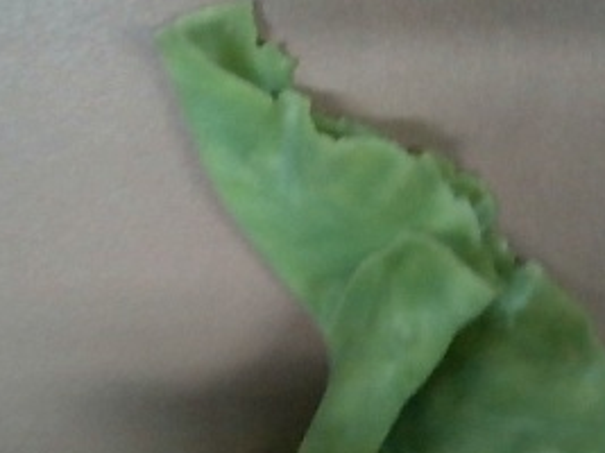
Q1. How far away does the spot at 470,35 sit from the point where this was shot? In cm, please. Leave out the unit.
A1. 14.9

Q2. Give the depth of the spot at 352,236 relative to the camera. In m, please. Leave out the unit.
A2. 0.153

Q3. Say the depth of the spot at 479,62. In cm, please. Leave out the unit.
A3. 15.1

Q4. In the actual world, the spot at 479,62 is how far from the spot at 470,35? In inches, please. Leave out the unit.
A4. 0.2

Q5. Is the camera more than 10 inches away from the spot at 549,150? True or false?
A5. False.

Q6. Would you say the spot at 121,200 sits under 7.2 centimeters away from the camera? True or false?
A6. False.

